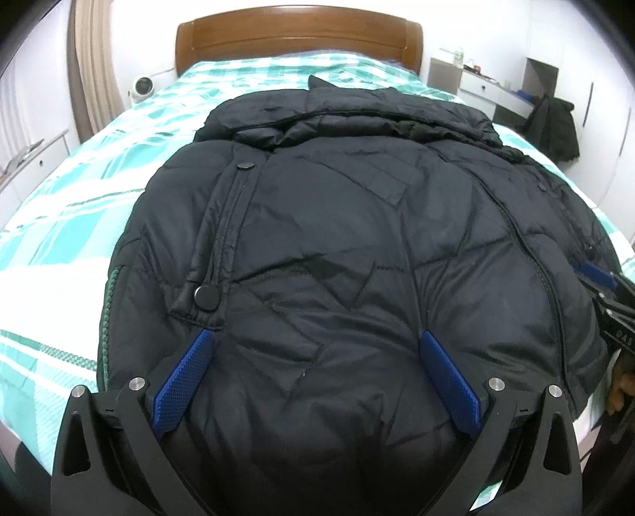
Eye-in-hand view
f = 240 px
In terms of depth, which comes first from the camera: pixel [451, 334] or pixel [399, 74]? pixel [451, 334]
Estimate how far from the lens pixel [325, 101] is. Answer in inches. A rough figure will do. 9
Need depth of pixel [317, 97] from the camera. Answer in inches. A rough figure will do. 10
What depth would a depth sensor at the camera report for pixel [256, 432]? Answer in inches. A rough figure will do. 3
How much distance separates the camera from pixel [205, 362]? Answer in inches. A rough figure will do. 4
